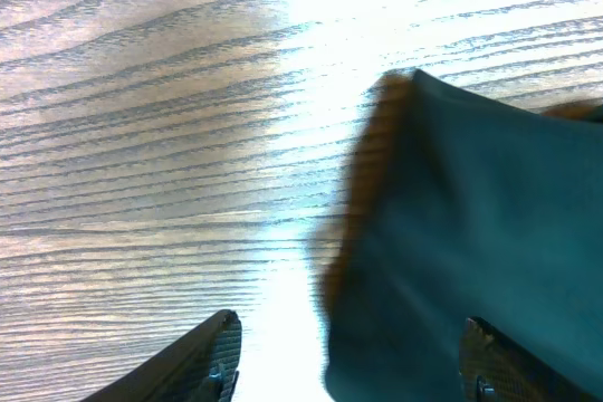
Operator: Looking at this frame, should the TCP go left to align with the black fabric at [536, 230]?
Robot: Nope
